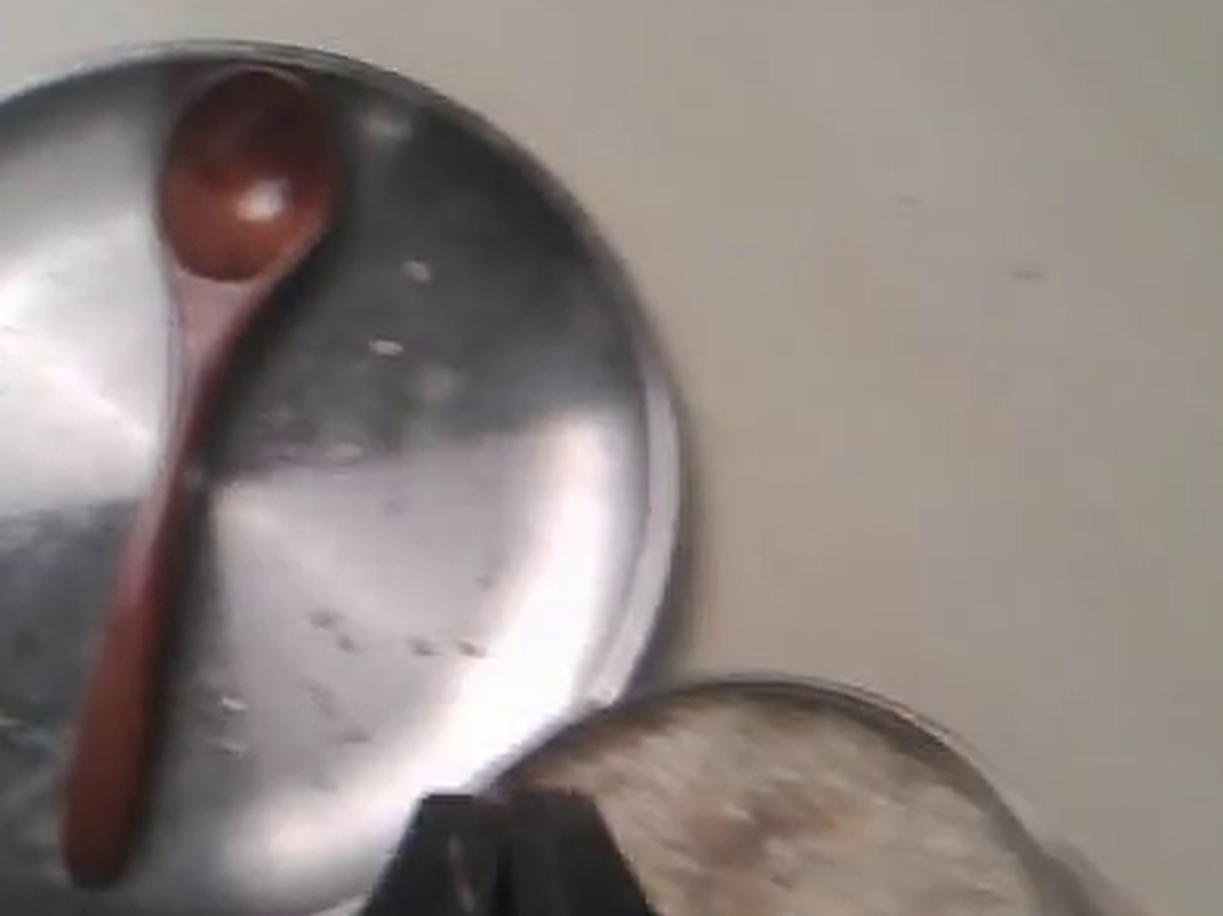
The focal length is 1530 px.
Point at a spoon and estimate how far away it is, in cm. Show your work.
Location: (249, 175)
Endpoints: (74, 732), (283, 72)
Size in pixels = √((283 − 74)² + (732 − 72)²) = 692 px
Actual size ≈ 15.4 cm
Distance from the camera = focal length × actual size / size in pixels = 1530 × 15.4 / 692 = 34.0 cm
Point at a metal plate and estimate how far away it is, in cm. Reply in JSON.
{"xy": [436, 538], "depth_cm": 33.7}
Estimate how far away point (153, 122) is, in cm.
34.9
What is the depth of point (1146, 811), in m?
0.344
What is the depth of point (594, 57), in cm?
37.1
